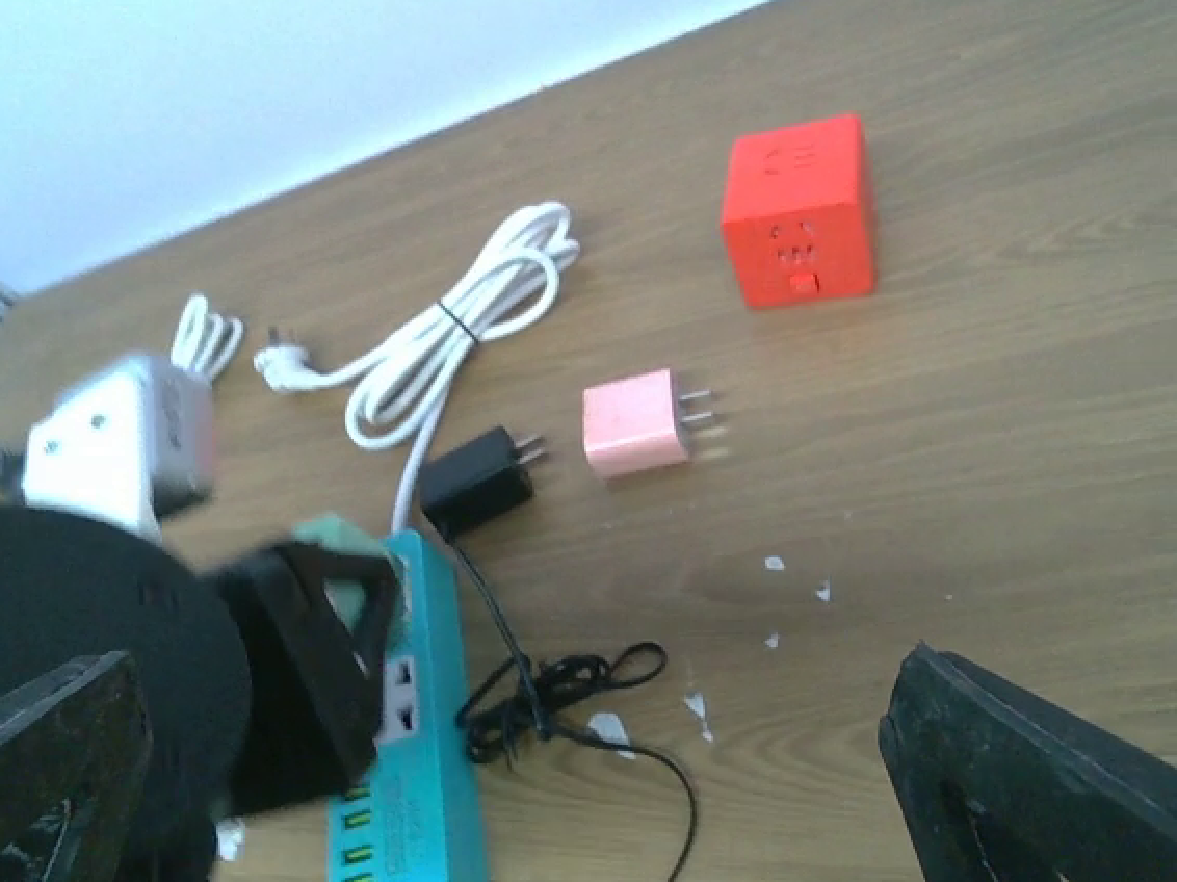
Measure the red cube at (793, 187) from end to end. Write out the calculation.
Actual size ≈ 8.1 cm
Edges: (785, 126), (808, 300)
Size in pixels = √((808 - 785)² + (300 - 126)²) = 176 px
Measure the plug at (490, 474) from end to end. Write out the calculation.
Actual size ≈ 6.8 cm
Edges: (421, 511), (541, 449)
Size in pixels = √((541 - 421)² + (511 - 449)²) = 135 px
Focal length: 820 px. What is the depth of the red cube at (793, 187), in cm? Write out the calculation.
Distance = focal length · actual size / size in pixels = 820 · 8.1 / 176 = 37.7 cm
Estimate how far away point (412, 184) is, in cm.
63.0
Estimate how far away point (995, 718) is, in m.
0.07
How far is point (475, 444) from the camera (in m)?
0.40
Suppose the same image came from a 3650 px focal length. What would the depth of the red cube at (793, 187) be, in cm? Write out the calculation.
Distance = focal length · actual size / size in pixels = 3650 · 8.1 / 176 = 168.0 cm
